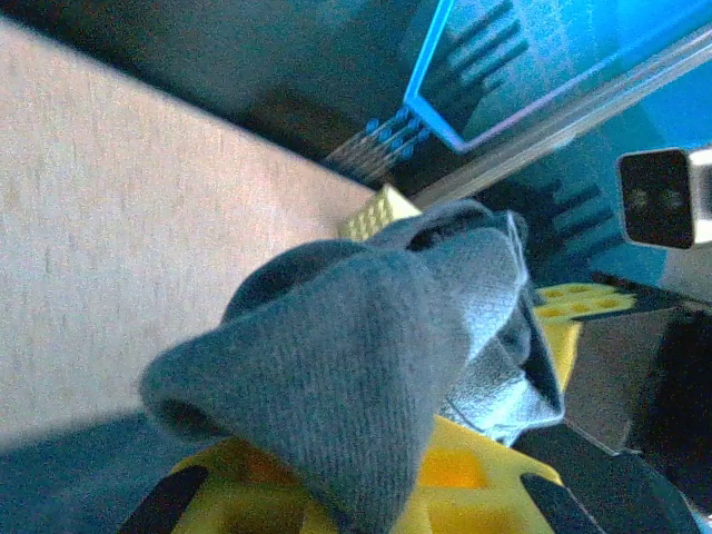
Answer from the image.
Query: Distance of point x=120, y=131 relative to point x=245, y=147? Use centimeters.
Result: 14.9
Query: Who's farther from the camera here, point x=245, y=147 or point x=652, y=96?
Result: point x=652, y=96
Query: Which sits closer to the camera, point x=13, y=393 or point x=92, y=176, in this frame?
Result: point x=13, y=393
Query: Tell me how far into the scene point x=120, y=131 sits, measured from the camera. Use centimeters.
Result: 33.5
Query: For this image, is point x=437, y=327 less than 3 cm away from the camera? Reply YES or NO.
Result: NO
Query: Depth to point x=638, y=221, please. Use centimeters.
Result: 19.1
